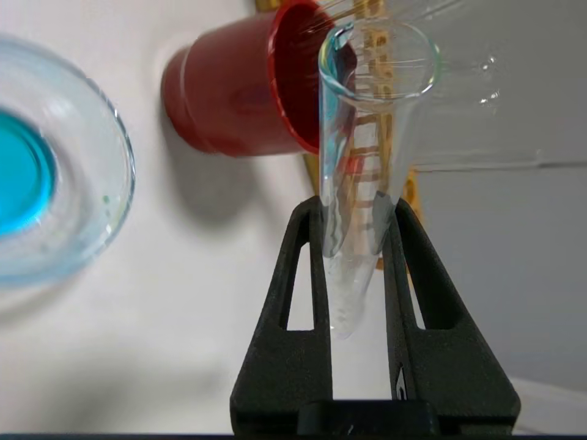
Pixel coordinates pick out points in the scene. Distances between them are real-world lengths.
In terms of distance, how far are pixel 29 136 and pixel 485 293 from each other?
602 millimetres

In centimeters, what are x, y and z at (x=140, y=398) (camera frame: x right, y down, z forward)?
(-8.8, 10.2, 23.1)

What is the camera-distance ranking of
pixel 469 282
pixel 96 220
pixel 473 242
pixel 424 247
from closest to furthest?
pixel 424 247 < pixel 96 220 < pixel 473 242 < pixel 469 282

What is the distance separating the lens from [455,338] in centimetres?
8.8

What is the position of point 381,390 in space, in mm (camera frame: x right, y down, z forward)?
(117, 227, 518)

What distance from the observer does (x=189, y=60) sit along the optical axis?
0.221 m

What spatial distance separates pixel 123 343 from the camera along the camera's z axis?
0.734 ft

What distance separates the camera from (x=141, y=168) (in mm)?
232

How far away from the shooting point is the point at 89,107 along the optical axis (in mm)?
206

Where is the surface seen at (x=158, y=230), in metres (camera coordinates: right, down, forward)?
(-0.080, 0.006, 0.241)

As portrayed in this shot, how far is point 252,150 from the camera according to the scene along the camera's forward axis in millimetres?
232

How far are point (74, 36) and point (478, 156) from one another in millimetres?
450

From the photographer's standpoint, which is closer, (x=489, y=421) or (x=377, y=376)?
(x=489, y=421)

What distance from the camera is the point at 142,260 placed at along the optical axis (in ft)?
0.764

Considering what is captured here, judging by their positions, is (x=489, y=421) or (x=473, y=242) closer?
(x=489, y=421)

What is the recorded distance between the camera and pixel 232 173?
0.289 metres

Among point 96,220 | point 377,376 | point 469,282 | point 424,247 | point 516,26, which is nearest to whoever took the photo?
point 424,247

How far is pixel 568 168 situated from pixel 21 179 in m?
0.513

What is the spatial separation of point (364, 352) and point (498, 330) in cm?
28.6

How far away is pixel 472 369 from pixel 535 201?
48.5 cm

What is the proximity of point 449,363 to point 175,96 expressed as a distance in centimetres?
20.7

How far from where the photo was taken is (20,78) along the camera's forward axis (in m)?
0.179

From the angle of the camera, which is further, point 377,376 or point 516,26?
point 377,376
